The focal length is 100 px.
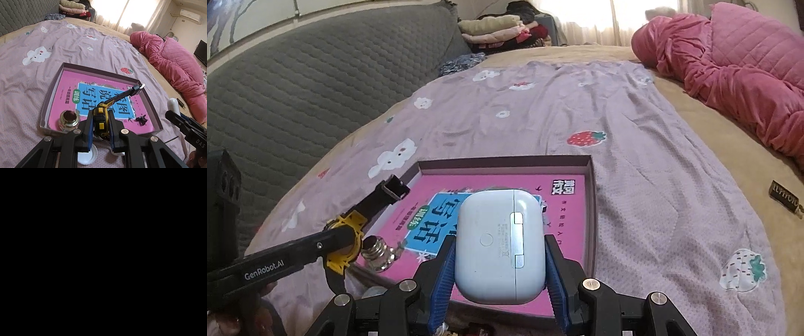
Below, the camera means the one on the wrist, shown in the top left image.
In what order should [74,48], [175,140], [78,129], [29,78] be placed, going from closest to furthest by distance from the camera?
[78,129] < [29,78] < [175,140] < [74,48]

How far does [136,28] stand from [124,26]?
0.381 meters

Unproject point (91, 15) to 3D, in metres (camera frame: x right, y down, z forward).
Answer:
(-0.289, -1.815, 2.059)

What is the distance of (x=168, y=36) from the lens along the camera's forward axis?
2.421 meters

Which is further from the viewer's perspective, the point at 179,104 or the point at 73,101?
the point at 179,104

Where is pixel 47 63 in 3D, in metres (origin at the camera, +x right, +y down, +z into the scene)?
(-0.204, -0.078, 0.303)

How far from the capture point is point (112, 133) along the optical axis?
78 mm

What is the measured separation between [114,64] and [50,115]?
376mm

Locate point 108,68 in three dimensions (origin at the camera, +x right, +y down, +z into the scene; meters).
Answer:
(0.023, -0.071, 0.429)

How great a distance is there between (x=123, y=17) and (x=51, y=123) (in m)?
2.915

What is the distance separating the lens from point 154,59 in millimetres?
780

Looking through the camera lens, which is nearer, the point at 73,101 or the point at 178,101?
the point at 73,101

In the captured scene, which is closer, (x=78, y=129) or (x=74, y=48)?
(x=78, y=129)

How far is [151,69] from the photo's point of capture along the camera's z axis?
0.719 m

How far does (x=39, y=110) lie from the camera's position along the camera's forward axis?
0.178 m

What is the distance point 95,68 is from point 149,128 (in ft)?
0.985

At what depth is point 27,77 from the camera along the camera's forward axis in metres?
0.220

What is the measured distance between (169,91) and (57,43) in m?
0.748

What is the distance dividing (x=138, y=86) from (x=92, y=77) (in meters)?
0.216

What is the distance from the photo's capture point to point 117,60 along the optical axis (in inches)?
20.89

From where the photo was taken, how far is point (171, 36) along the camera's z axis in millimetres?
2354

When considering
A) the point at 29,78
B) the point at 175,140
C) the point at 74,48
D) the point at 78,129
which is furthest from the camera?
the point at 74,48

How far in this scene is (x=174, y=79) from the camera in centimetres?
64.0
